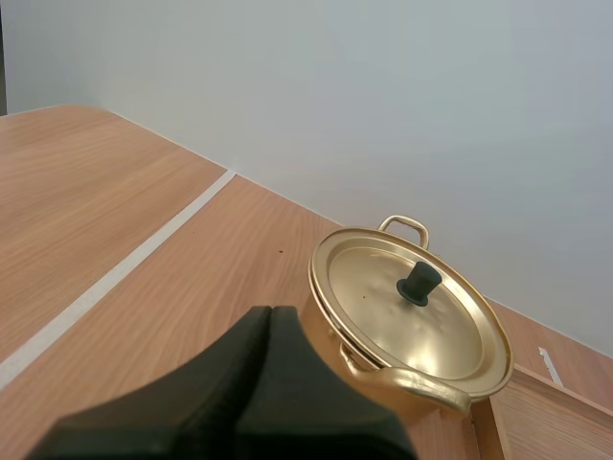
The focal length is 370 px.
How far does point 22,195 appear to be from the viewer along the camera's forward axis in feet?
1.003

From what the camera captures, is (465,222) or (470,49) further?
(465,222)

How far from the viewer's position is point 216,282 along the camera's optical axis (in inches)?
12.57

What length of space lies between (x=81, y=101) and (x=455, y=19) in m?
0.463

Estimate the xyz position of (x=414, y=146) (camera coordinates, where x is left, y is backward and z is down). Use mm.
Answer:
(-117, -432, -96)

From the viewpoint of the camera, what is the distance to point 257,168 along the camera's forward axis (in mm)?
485

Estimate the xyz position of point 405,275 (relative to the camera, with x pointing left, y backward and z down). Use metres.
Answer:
(-0.076, -0.306, 0.038)

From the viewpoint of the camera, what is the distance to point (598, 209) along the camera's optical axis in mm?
425

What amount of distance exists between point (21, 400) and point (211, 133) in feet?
1.157

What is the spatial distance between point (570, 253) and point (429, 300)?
0.932ft

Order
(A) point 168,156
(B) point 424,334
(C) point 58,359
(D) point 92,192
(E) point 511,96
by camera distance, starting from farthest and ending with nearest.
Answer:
1. (A) point 168,156
2. (E) point 511,96
3. (D) point 92,192
4. (B) point 424,334
5. (C) point 58,359

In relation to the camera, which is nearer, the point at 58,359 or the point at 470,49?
the point at 58,359

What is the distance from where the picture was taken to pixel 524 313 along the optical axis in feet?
1.666

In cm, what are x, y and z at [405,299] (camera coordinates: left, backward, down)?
(-6.8, -27.5, 5.2)

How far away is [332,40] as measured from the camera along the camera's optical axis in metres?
0.395

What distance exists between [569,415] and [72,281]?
17.85 inches

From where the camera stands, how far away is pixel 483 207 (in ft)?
1.476

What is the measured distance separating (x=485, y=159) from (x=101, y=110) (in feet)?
1.572

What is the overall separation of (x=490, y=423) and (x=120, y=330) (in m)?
0.287

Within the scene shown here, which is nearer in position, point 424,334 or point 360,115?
point 424,334

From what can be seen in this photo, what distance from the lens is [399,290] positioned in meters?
0.280

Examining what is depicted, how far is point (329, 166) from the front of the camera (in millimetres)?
464

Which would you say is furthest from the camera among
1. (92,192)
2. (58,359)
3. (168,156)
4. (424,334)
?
(168,156)
